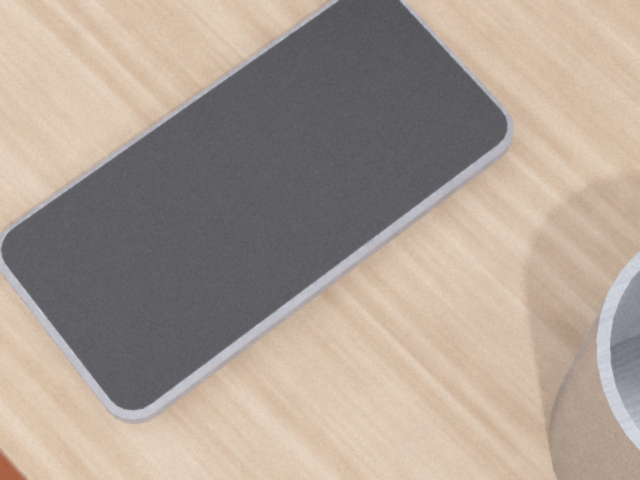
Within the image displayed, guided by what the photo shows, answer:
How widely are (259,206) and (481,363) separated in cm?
7.6

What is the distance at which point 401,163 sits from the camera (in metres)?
0.454

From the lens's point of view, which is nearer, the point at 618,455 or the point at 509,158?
the point at 618,455

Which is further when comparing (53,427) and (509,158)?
(509,158)

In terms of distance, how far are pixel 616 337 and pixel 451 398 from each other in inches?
1.88

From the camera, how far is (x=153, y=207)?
0.449 meters

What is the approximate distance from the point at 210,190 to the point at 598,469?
137 millimetres

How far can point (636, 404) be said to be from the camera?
43.3 centimetres

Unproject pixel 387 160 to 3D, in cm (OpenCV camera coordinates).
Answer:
(1.9, -2.3, 45.5)

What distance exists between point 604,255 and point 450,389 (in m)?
0.060

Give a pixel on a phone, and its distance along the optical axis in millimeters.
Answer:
(251, 201), 450 millimeters

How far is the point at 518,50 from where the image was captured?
477mm

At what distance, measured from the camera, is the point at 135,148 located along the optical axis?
17.94 inches

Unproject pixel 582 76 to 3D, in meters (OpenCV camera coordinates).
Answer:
(0.078, -0.049, 0.474)

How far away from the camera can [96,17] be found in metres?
0.481

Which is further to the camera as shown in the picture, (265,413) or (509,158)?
(509,158)

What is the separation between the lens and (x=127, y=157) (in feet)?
1.492

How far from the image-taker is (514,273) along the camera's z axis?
45.1cm
